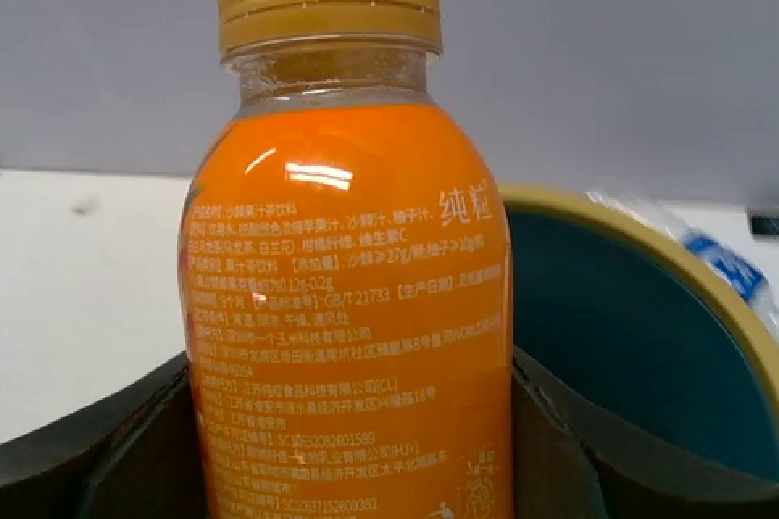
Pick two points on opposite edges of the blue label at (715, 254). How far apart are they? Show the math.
Actual size ≈ 7.3 cm
Edge pixels: (690, 232), (757, 290)
Size in the image = √((757 − 690)² + (290 − 232)²) = 89 px
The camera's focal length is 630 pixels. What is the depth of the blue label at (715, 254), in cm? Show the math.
Distance = focal length × actual size ÷ size in the image = 630 × 7.3 ÷ 89 = 51.7 cm
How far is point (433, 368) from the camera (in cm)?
10.3
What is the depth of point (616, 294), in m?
0.31
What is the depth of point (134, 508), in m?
0.09
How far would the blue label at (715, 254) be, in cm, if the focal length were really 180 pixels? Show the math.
Distance = focal length × actual size ÷ size in the image = 180 × 7.3 ÷ 89 = 14.8 cm
